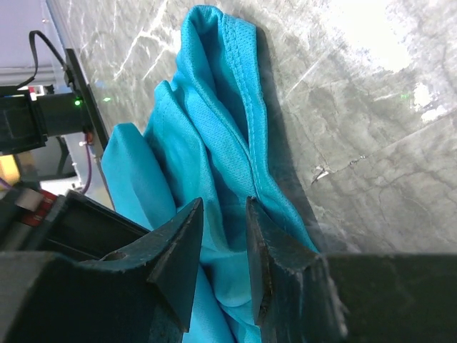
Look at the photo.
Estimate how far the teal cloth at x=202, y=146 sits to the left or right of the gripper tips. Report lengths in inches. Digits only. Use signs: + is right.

-0.5

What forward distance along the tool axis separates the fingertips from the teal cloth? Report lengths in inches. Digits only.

1.1

